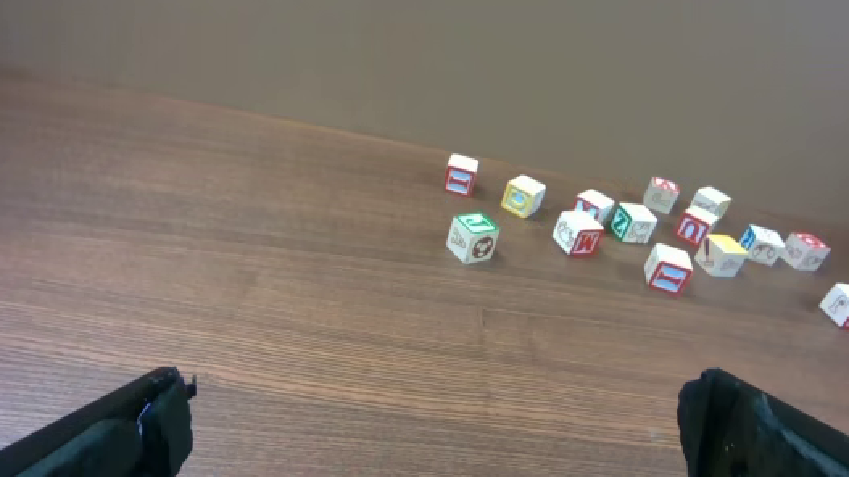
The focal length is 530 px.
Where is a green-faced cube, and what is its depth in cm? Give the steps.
Location: (632, 226)
Edges: (614, 215), (651, 230)
Apparent span = √((651 − 614)² + (230 − 215)²) = 40 px
True span ≈ 3.9 cm
Depth = focal length × true span / apparent span = 530 × 3.9 / 40 = 51.7 cm
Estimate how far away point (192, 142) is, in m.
0.510
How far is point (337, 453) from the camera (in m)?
0.267
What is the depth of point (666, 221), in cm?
59.2
